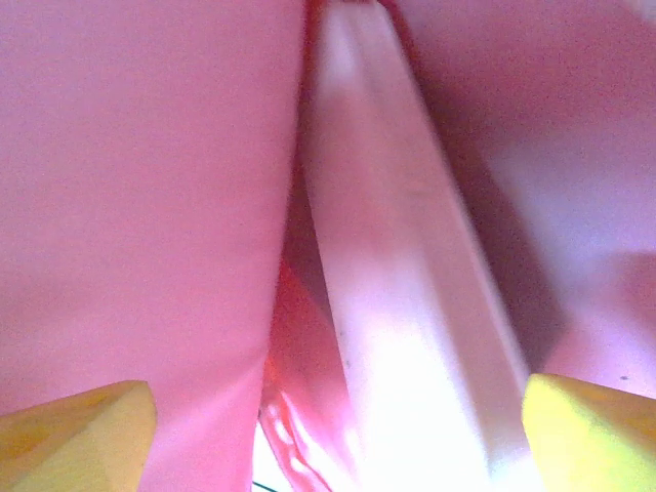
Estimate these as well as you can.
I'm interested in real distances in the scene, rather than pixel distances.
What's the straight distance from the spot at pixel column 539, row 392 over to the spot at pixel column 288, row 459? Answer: 0.213 m or so.
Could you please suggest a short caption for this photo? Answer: Pale strip between pink surfaces
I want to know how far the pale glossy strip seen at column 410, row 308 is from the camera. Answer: Somewhere near 0.109 m.
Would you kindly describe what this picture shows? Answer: A close-up view shows a long, pale, shiny strip between smooth pink surfaces, with a glossy red piece beside it and two yellow gripper fingers at the lower corners.
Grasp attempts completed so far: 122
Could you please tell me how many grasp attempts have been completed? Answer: 122 grasp attempts
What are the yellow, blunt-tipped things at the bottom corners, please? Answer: The gripper's fingers
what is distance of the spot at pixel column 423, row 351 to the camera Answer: Its depth is about 0.106 m.
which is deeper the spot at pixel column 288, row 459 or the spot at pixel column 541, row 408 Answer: The spot at pixel column 288, row 459 is further.
